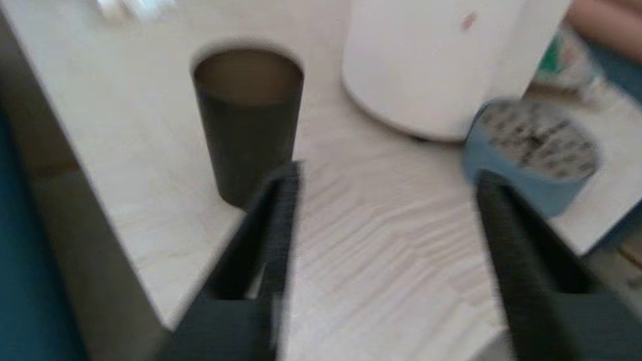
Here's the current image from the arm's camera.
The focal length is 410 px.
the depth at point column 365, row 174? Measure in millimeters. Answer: 411 millimeters, roughly.
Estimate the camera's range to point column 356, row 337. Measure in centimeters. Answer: 28.9 centimeters from the camera.
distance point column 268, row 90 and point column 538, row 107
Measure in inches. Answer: Somewhere around 11.5 inches.
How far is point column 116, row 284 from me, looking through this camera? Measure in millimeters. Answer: The depth is 1037 millimeters.
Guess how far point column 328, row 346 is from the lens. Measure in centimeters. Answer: I'd estimate 28.3 centimeters.
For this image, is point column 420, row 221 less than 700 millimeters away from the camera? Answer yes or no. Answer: Yes.
